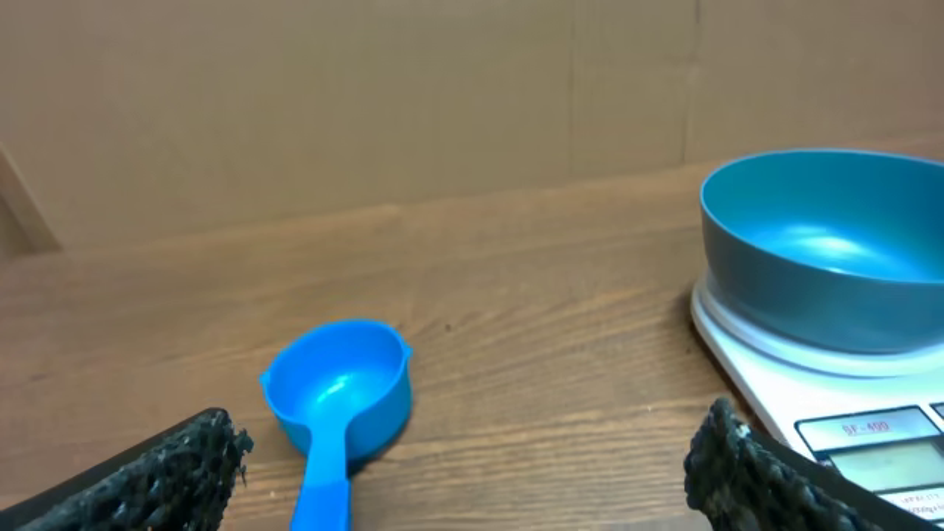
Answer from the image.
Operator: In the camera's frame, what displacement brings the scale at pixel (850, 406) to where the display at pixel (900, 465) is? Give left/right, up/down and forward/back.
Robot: 0.3 cm right; 2.1 cm down; 2.7 cm back
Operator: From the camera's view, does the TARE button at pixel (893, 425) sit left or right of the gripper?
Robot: Right
